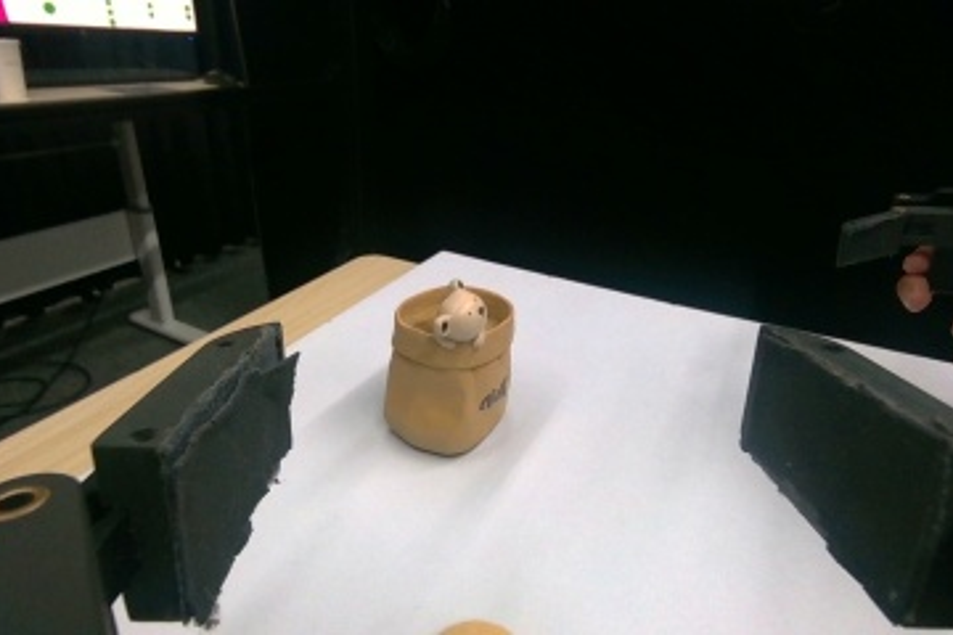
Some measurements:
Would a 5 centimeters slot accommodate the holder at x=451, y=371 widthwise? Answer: No.
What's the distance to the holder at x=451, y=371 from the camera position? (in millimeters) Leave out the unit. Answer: 320
